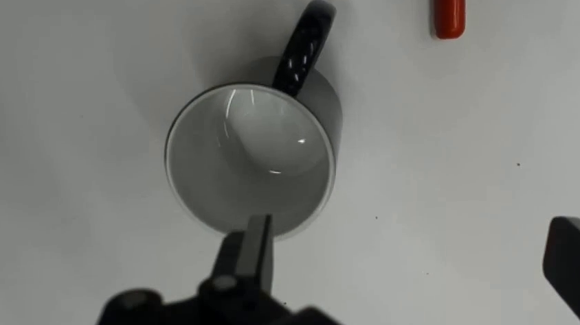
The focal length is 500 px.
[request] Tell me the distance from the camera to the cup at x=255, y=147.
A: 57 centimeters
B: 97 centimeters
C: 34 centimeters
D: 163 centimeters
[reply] C
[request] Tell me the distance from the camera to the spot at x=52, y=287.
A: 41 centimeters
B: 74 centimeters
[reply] A
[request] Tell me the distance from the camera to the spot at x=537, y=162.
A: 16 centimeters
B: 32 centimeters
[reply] B
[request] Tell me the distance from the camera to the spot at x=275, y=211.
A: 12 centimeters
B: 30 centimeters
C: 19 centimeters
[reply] B
